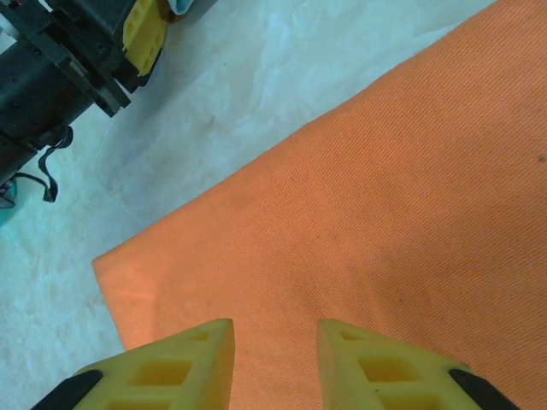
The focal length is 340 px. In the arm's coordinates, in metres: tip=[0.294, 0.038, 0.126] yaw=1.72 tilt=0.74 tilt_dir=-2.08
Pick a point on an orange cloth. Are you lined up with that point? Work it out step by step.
Orange cloth: pixel (385, 214)
Where the gripper would land if lowered straight down: (376, 278)
Error right in the picture ≈ 0.005 m
Error up in the picture ≈ 0.031 m
Picture right, in the arm's axes = (cos(yaw), sin(yaw)) = (cos(1.72), sin(1.72)) = (-0.149, 0.989)
Picture up, in the arm's axes = (-sin(yaw), cos(yaw)) = (-0.989, -0.149)
Move = error right × picture right + error up × picture up = 0.005 × (-0.149, 0.989) + 0.031 × (-0.989, -0.149) = (-0.031, 0.000) m
Goal = tip + move = (0.294, 0.038) + (-0.031, 0.000) = (0.263, 0.038) m
Length of the move = √((-0.031)² + 0.000²) = 0.031 m
Lined up (within 0.02 m)? 0.031 ≥ 0.02, so no
